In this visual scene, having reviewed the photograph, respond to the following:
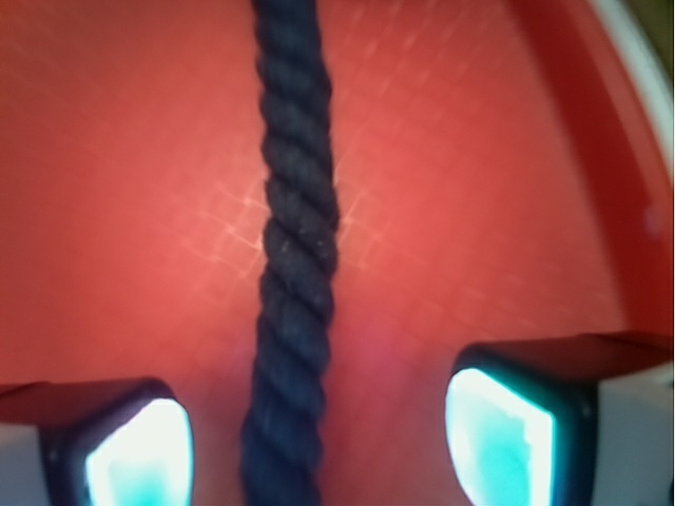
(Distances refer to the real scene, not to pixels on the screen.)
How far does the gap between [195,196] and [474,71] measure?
95mm

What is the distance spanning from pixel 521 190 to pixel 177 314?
111mm

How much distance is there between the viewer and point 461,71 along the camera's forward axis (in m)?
0.105

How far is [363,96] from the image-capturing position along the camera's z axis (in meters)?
0.104

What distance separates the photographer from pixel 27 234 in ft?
0.347

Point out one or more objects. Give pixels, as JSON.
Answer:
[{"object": "blue rope", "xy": [294, 241]}]

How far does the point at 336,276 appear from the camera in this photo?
10.2 cm

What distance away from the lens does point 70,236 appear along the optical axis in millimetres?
106

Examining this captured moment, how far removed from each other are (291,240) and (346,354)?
1.45 inches

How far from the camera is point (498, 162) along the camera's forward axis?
0.103m

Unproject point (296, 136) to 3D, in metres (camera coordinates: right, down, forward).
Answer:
(-0.006, -0.033, 0.093)

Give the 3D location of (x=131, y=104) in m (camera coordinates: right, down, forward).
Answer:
(-0.061, -0.049, 0.108)

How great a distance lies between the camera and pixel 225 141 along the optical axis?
107mm

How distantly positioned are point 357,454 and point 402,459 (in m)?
0.013

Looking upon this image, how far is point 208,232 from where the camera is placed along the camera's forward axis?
0.106 m
